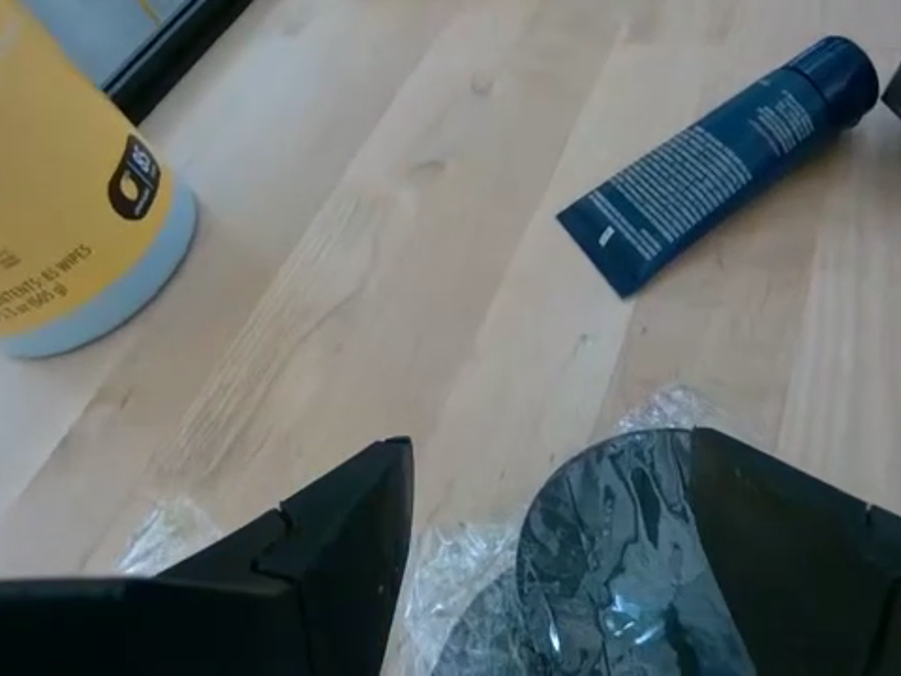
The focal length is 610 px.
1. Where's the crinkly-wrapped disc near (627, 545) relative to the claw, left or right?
Confirmed: right.
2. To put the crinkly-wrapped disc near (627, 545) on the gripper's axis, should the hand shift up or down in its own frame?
Move down.
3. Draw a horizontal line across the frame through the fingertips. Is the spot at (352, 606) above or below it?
The spot at (352, 606) appears below the fingertips in the frame.
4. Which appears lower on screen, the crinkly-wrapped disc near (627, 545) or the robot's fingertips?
The crinkly-wrapped disc near (627, 545) is lower in the picture.
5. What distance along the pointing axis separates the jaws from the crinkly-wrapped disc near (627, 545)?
Approx. 1.7 cm.
